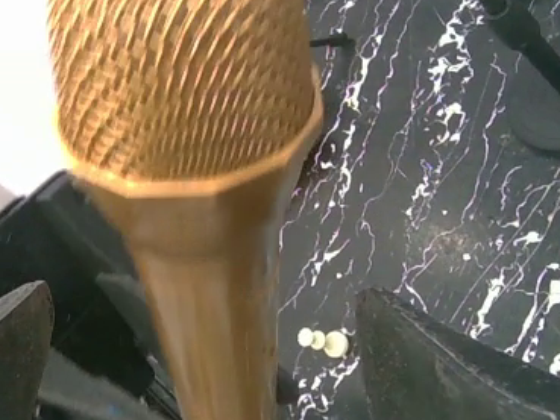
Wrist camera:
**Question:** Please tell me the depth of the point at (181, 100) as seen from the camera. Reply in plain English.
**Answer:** Close to 8.2 centimeters.

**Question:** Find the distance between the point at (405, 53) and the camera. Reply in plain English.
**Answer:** Estimated at 65.6 centimeters.

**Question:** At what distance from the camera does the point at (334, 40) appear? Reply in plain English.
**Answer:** 72.7 centimeters or so.

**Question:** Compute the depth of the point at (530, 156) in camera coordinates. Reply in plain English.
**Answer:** Roughly 53.0 centimeters.

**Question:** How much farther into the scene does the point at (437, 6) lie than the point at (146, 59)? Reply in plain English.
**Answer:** That's about 56.7 centimeters.

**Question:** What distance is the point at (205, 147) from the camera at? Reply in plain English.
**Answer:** That's 8.6 centimeters.

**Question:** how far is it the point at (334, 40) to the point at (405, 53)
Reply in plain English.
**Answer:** 10.5 centimeters

